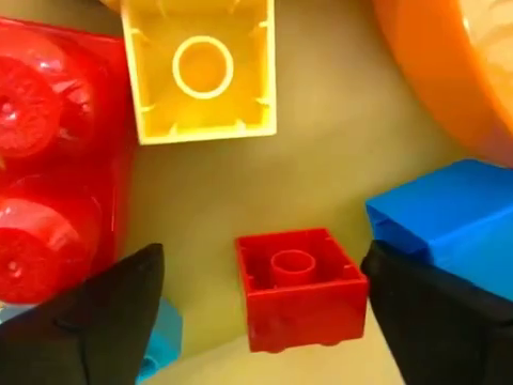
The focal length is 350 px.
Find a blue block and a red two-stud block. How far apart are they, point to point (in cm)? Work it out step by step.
Blue block: at (475, 219), depth: about 8.3 cm
Red two-stud block: at (306, 285), depth: about 9.1 cm
Gap across the image: about 4.3 cm
Depth gap = 9.1 - 8.3 = 0.8 cm
Straight-line distance = sqrt(gap across the image^2 + depth gap^2) = sqrt(4.3^2 + 0.8^2) = 4.4 cm
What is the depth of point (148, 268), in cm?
9.0
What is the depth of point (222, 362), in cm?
13.6
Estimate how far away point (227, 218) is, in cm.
11.5
